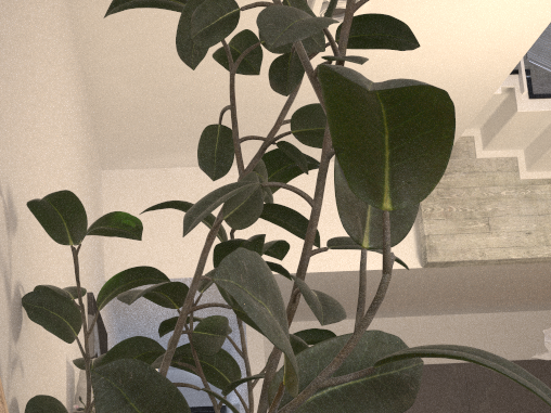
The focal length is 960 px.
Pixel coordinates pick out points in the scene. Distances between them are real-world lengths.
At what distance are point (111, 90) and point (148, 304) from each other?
2.34 meters

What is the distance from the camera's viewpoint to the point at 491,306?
8.52 meters

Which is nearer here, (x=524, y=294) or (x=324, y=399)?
(x=324, y=399)

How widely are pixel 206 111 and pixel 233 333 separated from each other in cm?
346

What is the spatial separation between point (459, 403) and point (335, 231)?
7.44 ft

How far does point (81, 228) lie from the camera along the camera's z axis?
8.12 ft

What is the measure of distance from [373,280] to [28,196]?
184 inches

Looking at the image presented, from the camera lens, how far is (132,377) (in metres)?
1.11

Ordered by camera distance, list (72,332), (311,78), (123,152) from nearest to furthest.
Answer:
(311,78) → (72,332) → (123,152)

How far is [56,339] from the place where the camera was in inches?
132

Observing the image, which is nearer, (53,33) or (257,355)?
(53,33)

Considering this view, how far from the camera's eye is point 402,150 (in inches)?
38.8

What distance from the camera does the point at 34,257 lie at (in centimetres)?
285

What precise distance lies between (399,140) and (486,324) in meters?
8.10

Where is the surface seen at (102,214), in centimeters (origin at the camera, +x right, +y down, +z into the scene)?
(-122, 5, 671)

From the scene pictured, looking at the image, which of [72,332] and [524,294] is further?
[524,294]

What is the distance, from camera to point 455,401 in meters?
8.20

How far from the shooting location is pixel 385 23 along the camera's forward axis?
6.62 feet

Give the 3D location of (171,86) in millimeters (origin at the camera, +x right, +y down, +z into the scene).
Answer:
(-605, -697, 5636)

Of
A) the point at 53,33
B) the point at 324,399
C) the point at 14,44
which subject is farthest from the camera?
the point at 53,33

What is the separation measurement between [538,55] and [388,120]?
18.4 feet

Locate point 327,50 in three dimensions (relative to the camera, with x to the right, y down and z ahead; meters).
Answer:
(0.28, -0.85, 5.37)

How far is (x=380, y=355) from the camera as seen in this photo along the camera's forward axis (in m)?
1.15
